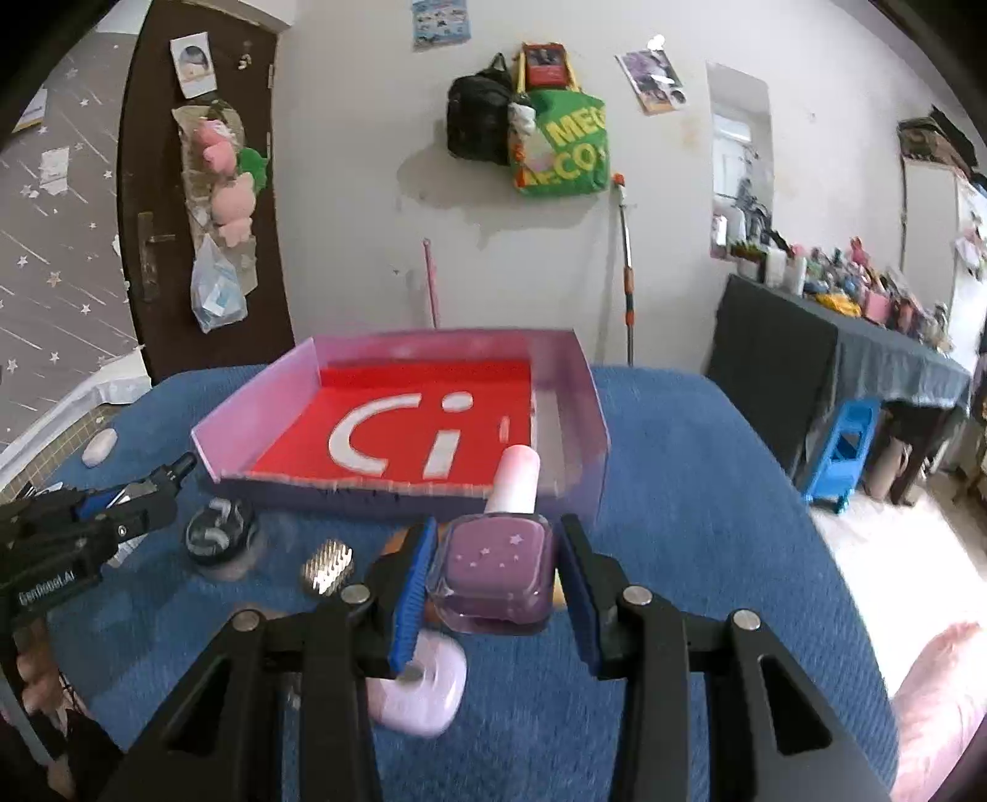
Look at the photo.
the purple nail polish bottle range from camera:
4 inches.
